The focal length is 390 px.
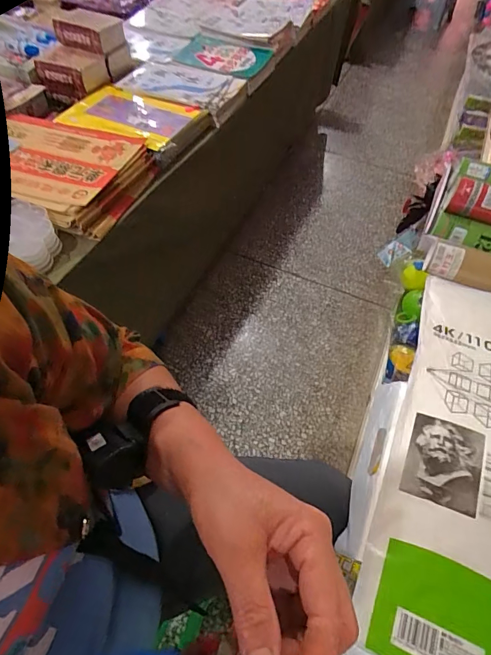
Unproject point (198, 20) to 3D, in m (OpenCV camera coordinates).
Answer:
(-0.147, -0.962, 1.218)

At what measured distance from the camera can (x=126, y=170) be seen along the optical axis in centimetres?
80.8

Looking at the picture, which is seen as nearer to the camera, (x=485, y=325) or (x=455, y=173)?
(x=485, y=325)

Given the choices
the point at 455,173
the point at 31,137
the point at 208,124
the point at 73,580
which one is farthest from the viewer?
the point at 208,124

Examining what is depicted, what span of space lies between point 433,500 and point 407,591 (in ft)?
0.335

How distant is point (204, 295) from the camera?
1.385m

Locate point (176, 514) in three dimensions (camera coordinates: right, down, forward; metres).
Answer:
(-0.086, 0.232, 0.483)

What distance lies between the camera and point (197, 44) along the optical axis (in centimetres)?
118.0

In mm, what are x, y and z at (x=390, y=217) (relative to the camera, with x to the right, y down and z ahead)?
(581, -441, 1550)

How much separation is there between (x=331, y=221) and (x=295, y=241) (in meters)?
0.193

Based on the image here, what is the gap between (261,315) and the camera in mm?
1327

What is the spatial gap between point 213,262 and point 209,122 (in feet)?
1.845

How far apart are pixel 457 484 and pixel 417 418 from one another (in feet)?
0.291

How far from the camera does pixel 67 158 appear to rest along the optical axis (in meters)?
0.830

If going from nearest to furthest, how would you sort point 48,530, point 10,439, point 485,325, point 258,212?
point 10,439, point 48,530, point 485,325, point 258,212

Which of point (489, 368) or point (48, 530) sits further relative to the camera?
point (489, 368)

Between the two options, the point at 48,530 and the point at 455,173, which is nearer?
the point at 48,530

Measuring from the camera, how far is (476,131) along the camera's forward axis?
1.503 m

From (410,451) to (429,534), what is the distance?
0.095m

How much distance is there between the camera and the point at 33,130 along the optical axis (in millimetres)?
874

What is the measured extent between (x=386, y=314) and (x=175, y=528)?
1072 millimetres

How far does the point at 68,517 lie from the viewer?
0.849 feet

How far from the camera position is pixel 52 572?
0.815 feet
